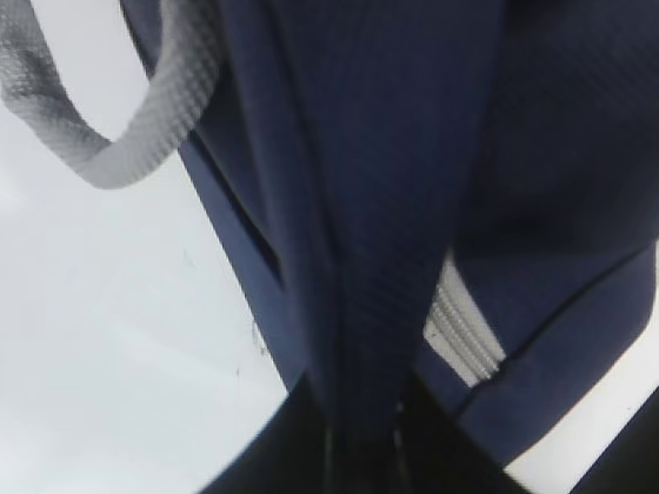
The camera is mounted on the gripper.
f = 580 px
What's the straight distance from the point at (197, 438) over to the point at (238, 338) (cm)? Format: JSON
=> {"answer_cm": 4.9}
i need the depth for the point at (197, 438)
Measure in cm. Format: JSON
=> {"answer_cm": 27.4}
From this vantage point, how far off is the point at (5, 411) (cm)? Format: JSON
=> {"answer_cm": 28.4}
What is the distance between the camera and the point at (27, 198) (cm)? Format: JSON
=> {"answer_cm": 29.4}
Along the viewing direction, how far away is the point at (147, 265) (cm)? Format: JSON
=> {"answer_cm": 28.3}
If I drew a straight line from the point at (303, 461) to the point at (147, 265), how long would it be (cm)? Format: JSON
=> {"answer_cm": 22.5}
What's the camera depth reading for the point at (303, 461) (cm)? Format: JSON
=> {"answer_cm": 7.5}
